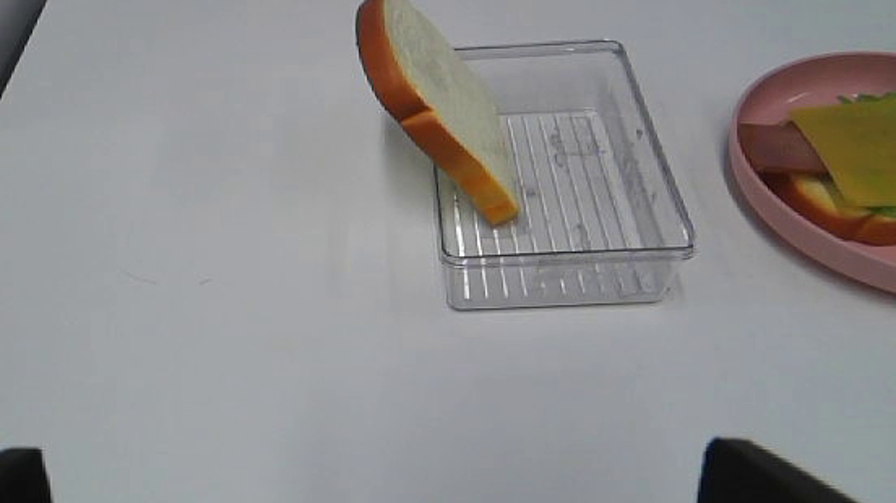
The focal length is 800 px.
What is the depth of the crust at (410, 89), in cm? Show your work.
Real span ≈ 14.7 cm
Edge pixels: (359, 6), (492, 223)
Span in pixels = √((492 − 359)² + (223 − 6)²) = 255 px
Depth = focal length × real span / span in pixels = 800 × 14.7 / 255 = 46.1 cm
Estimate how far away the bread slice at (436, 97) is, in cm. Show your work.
Real span ≈ 14.1 cm
Edge pixels: (359, 7), (516, 192)
Span in pixels = √((516 − 359)² + (192 − 7)²) = 243 px
Depth = focal length × real span / span in pixels = 800 × 14.1 / 243 = 46.4 cm
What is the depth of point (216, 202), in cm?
52.0
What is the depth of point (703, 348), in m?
0.43
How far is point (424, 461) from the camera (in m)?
0.39
